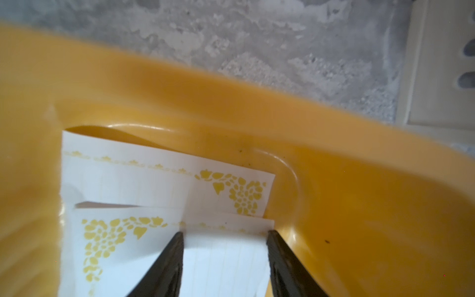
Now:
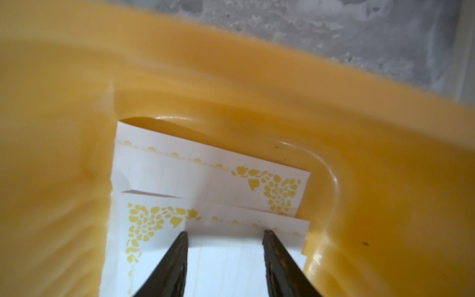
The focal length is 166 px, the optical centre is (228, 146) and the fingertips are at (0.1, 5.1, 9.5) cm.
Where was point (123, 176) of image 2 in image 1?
[75, 189]
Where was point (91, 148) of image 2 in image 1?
[31, 163]
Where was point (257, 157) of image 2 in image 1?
[221, 160]
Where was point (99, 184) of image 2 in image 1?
[45, 200]
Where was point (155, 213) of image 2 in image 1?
[116, 226]
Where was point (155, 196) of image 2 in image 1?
[114, 208]
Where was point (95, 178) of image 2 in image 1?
[39, 194]
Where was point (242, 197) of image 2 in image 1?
[207, 201]
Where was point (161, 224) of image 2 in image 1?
[123, 237]
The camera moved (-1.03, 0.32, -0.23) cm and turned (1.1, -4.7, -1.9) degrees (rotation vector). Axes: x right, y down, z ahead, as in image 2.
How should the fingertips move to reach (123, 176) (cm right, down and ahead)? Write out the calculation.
Same point in image 1: (75, 189)
Lens distortion: small
Without the rotation = (75, 189) rotated by (-1.1, 4.7, 1.9) degrees = (97, 185)
Disparity in x = 97 - 123 = -26 px
Pixels from centre = 97 - 228 = -131 px
Depth = (focal length * move right - pixels from centre * move ahead) / disparity = (166 * (-1.03) - (-131) * (-0.23)) / (-26) = (-170.98 - 30.13) / (-26) = -201.11 / (-26) = 7.7 cm
Right of the camera = (x - centre x) * depth / focal length = (123 - 228) * 7.7 / 166 = -4.9 cm
Down from the camera = (y - centre y) * depth / focal length = (176 - 146) * 7.7 / 166 = 1.4 cm
Offset = (right, down, depth) - fingertips = (-4.9, 1.4, 7.7) - (0.1, 5.1, 9.5) = (-5.0, -3.7, -1.8) cm
If I closed now, would that point be between the fingertips? no
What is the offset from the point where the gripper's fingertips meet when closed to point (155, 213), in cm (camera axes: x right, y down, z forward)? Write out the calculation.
Same point in image 1: (116, 226)
Lens distortion: small
Without the rotation = (116, 226) rotated by (-1.1, 4.7, 1.9) degrees = (131, 222)
Disparity in x = 131 - 155 = -24 px
Pixels from centre = 131 - 228 = -97 px
Depth = (focal length * move right - pixels from centre * move ahead) / disparity = (166 * (-1.03) - (-97) * (-0.23)) / (-24) = (-170.98 - 22.31) / (-24) = -193.29 / (-24) = 8.1 cm
Right of the camera ≈ -3.5 cm
Down from the camera ≈ 3.0 cm
Offset = (right, down, depth) - fingertips = (-3.5, 3.0, 8.1) - (0.1, 5.1, 9.5) = (-3.6, -2.1, -1.4) cm
If I closed now, would that point be between the fingertips? no
